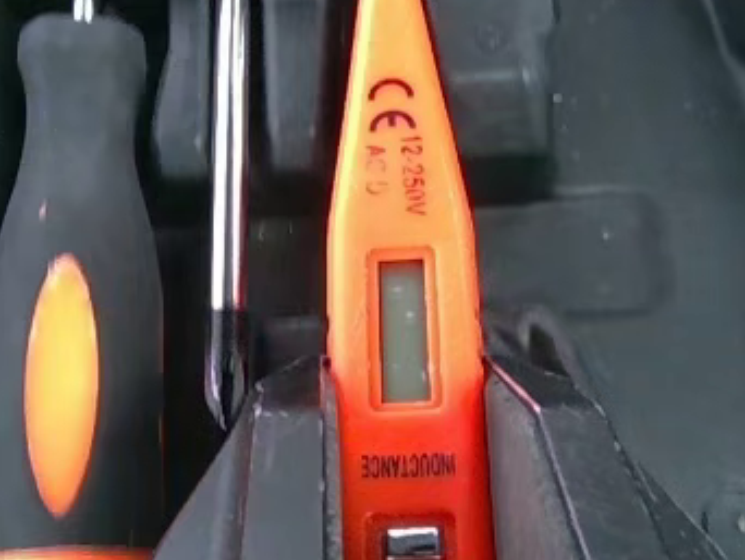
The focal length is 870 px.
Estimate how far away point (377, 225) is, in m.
0.10
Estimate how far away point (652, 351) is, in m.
0.12
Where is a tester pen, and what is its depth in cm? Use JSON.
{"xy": [391, 360], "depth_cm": 9.1}
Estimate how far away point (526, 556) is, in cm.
7.4
